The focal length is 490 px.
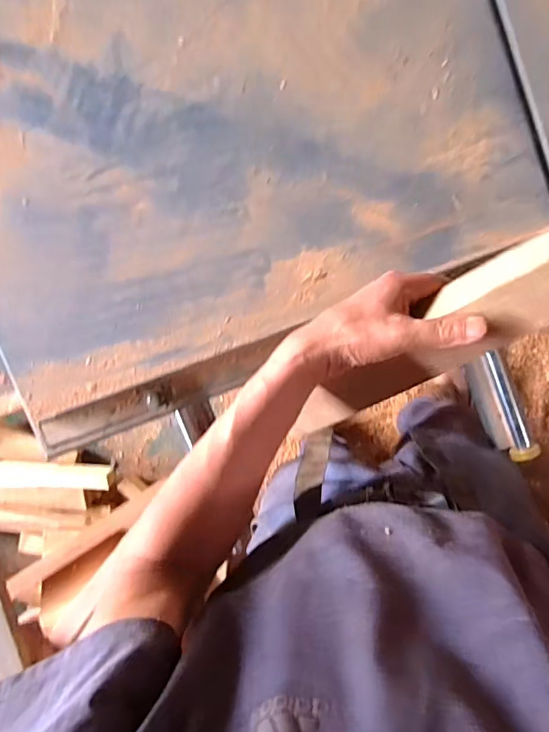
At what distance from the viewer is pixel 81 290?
0.638m

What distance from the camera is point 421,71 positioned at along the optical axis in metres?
0.597

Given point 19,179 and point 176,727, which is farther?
point 19,179

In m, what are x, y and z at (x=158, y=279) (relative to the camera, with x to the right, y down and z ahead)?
(-0.142, -0.107, 0.633)

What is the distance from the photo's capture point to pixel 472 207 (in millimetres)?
594

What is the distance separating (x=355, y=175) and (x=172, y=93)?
0.800ft

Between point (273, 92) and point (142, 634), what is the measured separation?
58.8cm

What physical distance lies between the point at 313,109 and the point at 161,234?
0.238 m

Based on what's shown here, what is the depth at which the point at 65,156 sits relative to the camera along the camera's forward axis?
629 mm

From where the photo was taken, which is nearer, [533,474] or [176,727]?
[176,727]

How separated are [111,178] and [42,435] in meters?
0.331

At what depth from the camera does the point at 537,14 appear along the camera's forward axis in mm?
585

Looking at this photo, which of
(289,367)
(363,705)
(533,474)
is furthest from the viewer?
(533,474)

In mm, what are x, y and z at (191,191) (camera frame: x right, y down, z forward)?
(-98, -212, 620)

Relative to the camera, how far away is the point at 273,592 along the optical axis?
13.26 inches

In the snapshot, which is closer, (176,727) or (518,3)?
(176,727)

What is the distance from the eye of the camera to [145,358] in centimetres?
63.9

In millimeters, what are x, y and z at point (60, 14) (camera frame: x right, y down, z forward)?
(-250, -416, 623)

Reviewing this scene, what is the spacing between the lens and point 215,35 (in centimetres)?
61.3

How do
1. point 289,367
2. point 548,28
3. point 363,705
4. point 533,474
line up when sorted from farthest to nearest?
point 533,474
point 548,28
point 289,367
point 363,705

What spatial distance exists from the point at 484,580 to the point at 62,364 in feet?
1.795

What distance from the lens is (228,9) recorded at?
2.004 feet

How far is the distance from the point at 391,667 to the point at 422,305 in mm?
273
